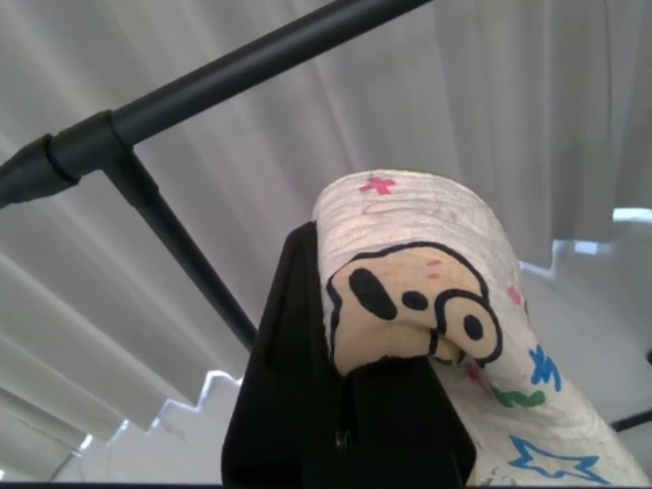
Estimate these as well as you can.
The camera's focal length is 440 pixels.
At what distance from the camera does the spot at pixel x=102, y=215 appear?
1: 1.414 metres 2: 0.936 metres
2
I'm trying to figure out how much farther back the spot at pixel x=621, y=309 is than the spot at pixel x=488, y=72. Any idea?
1: 0.266 metres 2: 0.057 metres 3: 0.123 metres
1
ok so the spot at pixel x=33, y=420 and the spot at pixel x=410, y=33, which one is further away from the camera in this shot
1: the spot at pixel x=33, y=420 2: the spot at pixel x=410, y=33
1
